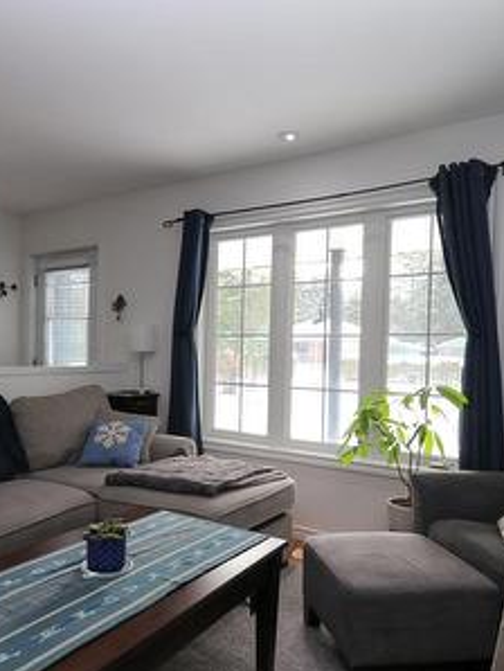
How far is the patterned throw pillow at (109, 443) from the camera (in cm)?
335.9
